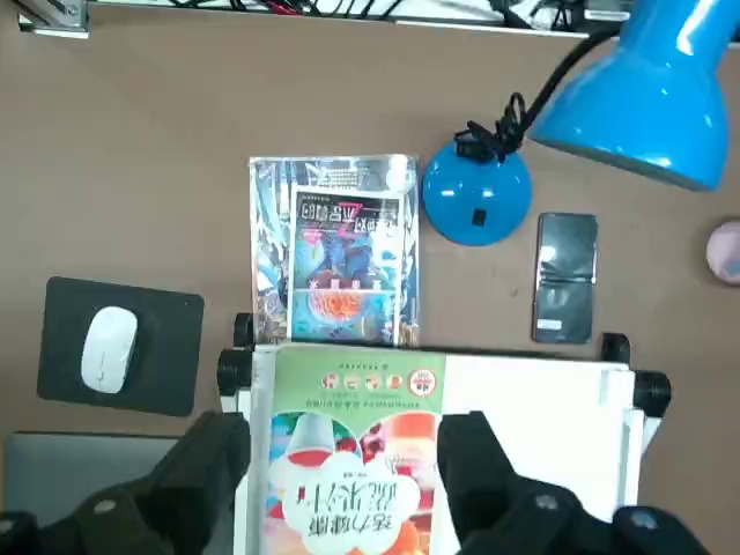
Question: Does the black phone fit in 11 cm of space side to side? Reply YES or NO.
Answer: YES

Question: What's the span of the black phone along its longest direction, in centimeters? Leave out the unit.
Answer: 17.0

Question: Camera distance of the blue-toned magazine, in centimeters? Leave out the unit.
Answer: 54.9

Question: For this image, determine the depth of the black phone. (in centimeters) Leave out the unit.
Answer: 57.4

